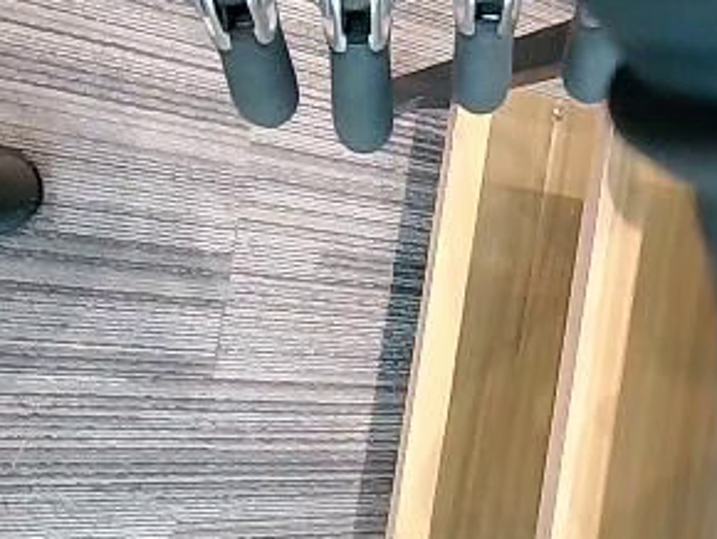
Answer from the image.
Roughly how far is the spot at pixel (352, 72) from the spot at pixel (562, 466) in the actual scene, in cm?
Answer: approximately 25.3 centimeters
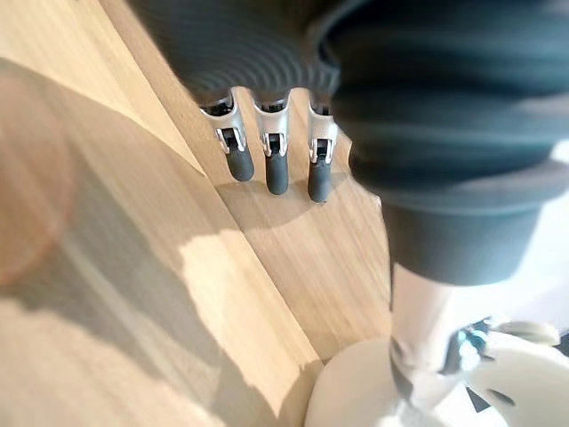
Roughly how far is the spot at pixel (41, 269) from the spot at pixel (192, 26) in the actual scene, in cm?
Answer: approximately 5.4 centimeters
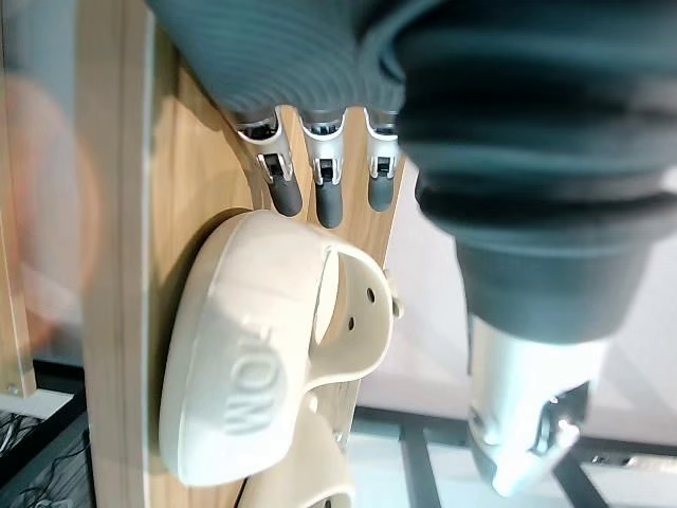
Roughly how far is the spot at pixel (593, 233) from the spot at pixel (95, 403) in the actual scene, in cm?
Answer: approximately 12.3 centimeters
